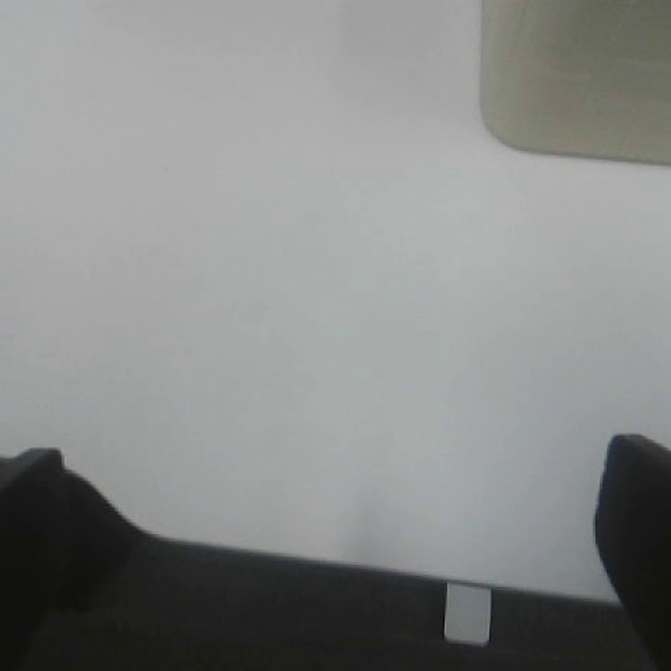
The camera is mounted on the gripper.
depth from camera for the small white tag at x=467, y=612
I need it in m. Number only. 0.298
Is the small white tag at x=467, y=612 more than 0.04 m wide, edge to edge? No
